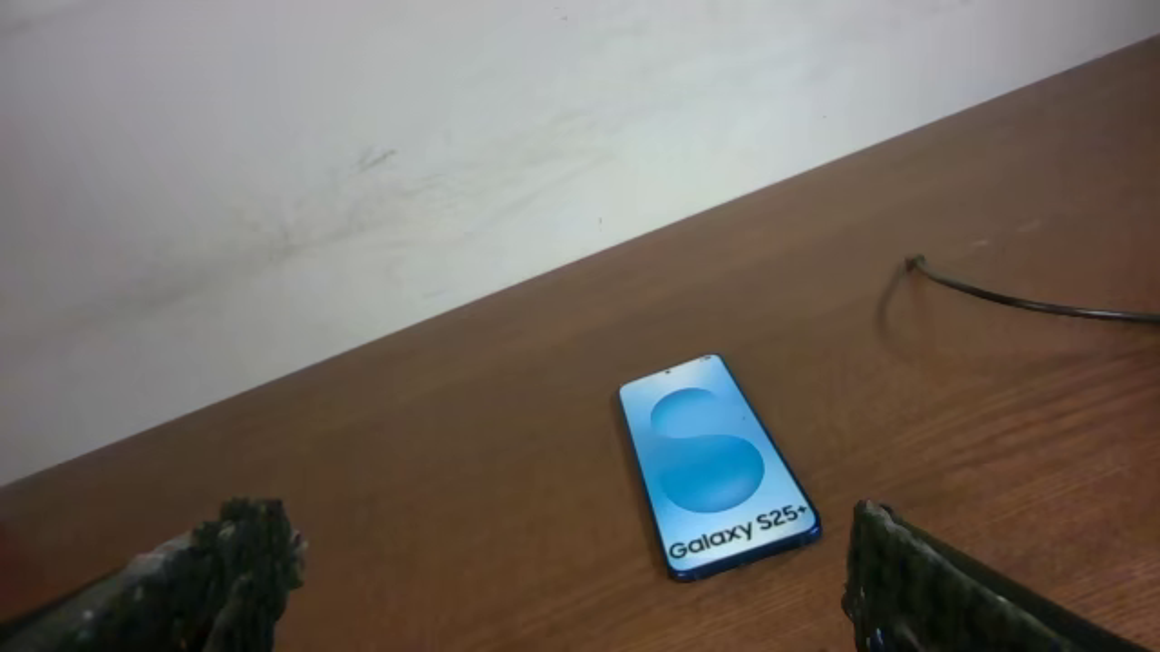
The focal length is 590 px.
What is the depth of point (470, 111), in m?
0.548
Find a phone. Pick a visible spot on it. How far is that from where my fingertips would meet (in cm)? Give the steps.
Where the fingertips would meet: pixel (575, 535), depth ≈ 9.5 cm
Phone: pixel (734, 515), depth ≈ 29.0 cm
Forward = object depth - fingertip depth = 29.0 - 9.5 = 19.5 cm
Right of the fingertips ≈ 7.7 cm
Down from the fingertips ≈ 5.9 cm
Total distance = sqrt(forward^2 + right^2 + down^2) = sqrt(19.5^2 + 7.7^2 + 5.9^2) = 21.8 cm
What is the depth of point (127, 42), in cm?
47.4
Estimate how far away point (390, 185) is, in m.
0.562
